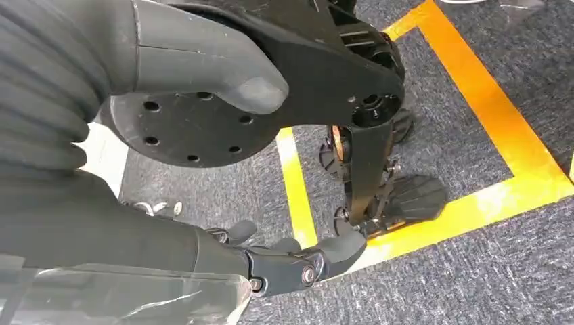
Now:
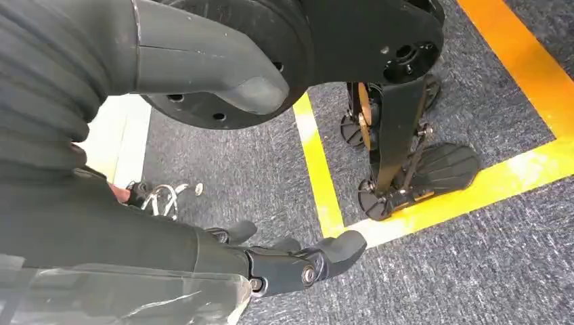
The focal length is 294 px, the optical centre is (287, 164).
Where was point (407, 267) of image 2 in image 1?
[379, 294]
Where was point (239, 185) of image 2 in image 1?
[219, 206]
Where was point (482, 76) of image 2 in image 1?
[450, 113]
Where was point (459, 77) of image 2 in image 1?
[430, 113]
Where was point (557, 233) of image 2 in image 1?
[515, 265]
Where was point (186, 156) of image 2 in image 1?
[167, 174]
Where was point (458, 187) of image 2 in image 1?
[427, 218]
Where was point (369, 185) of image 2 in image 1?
[344, 212]
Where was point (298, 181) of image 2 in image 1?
[277, 205]
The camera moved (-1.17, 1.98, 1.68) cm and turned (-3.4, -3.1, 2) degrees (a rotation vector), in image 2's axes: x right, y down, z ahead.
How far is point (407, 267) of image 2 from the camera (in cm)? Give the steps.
Match in image 1: (379, 294)
Lens distortion: small
With the camera's turn undone = (379, 294) rotated by (3.4, 3.1, -2) degrees = (399, 272)
Shift in x = 399 - 407 = -8 px, too small to triangulate
Depth ≈ 58.3 cm
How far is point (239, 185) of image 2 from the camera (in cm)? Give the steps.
Match in image 1: (219, 206)
Lens distortion: small
With the camera's turn undone = (219, 206) rotated by (3.4, 3.1, -2) degrees = (237, 190)
Shift in y = 190 - 185 = 5 px, too small to triangulate
Depth ≈ 99.5 cm
